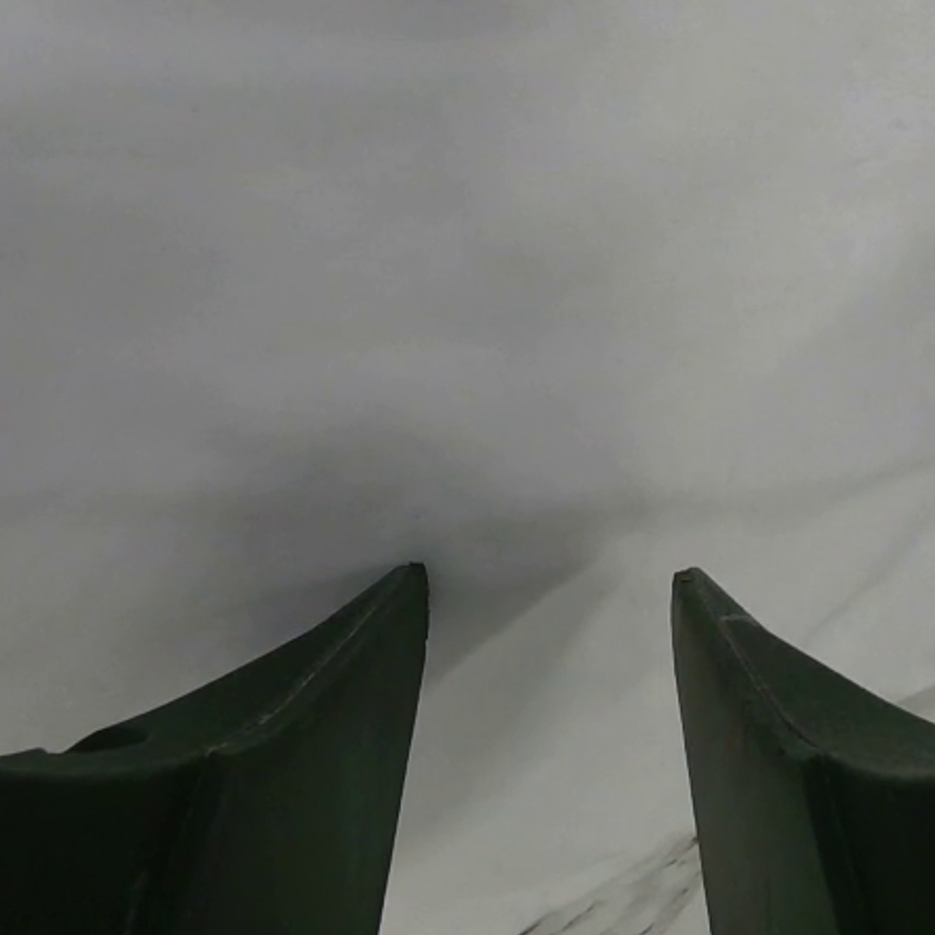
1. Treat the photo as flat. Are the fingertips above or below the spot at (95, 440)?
The fingertips appear below the spot at (95, 440) in the photo.
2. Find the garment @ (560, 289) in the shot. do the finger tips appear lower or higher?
The finger tips are lower in the shot.
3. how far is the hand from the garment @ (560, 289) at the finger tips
5.3 centimeters from the fingertips.
